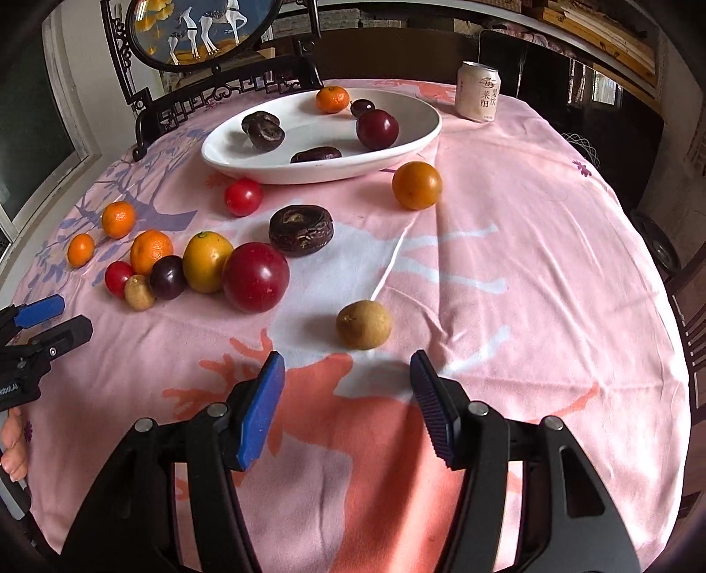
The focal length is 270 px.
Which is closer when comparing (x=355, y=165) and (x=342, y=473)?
(x=342, y=473)

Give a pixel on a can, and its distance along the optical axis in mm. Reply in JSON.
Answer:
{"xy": [478, 91], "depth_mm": 273}

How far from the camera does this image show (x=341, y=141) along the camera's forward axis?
0.26 meters

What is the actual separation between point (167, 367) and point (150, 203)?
215 mm

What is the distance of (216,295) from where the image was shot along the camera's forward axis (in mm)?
159

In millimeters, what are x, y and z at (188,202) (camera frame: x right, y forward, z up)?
(-158, 224, 84)

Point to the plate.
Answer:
(230, 157)

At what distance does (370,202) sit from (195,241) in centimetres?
12.8

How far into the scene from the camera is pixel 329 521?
8.4 cm

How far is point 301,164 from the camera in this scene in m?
0.17

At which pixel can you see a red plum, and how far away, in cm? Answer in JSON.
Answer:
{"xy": [255, 277], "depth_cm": 13.0}

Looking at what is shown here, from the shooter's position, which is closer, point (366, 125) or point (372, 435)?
point (372, 435)

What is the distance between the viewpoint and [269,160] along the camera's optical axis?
0.24m

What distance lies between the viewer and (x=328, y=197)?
20.5 centimetres

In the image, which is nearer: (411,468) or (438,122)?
(411,468)

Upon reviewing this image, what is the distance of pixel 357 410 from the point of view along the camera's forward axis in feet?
0.38

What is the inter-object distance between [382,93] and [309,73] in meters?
0.19

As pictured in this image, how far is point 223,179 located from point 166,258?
0.406ft

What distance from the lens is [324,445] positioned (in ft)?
0.35

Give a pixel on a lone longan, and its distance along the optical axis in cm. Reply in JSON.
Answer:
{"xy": [363, 324], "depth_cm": 12.0}

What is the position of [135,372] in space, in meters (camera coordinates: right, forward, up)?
(-0.137, 0.128, -0.054)
